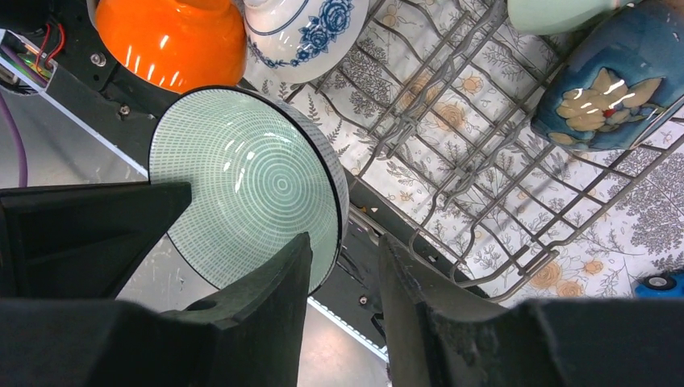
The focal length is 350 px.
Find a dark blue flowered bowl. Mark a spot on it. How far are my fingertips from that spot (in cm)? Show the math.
Where the fingertips would meet: at (343, 240), depth ≈ 14.9 cm
Dark blue flowered bowl: at (611, 98), depth ≈ 24.4 cm
Ahead = object depth − fingertip depth = 24.4 − 14.9 = 9.5 cm
Right of the fingertips ≈ 19.0 cm
Down from the fingertips ≈ -8.8 cm
Straight-line distance = √(ahead² + right² + down²) = √(9.5² + 19.0² + (-8.8)²) = 23.0 cm
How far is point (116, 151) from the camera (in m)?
0.401
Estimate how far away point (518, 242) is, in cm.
40.3
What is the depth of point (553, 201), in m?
0.384
